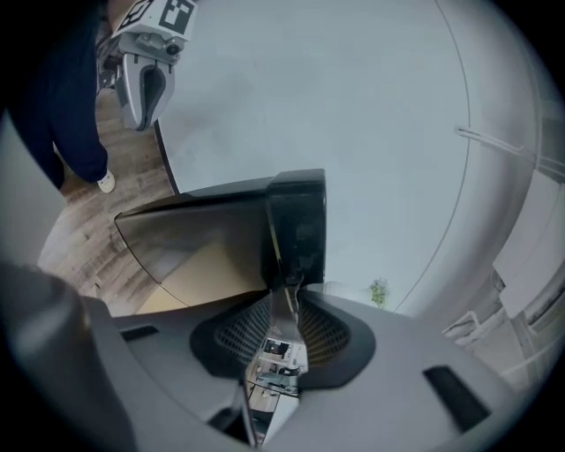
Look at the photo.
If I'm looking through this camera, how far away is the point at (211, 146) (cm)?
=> 71.2 cm.
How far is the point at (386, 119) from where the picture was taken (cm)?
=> 44.3 cm.
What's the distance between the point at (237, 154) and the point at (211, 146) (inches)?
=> 8.0 in.
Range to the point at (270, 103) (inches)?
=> 21.1 in.
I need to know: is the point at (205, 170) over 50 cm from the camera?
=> Yep.
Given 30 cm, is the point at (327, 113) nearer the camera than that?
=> Nope.
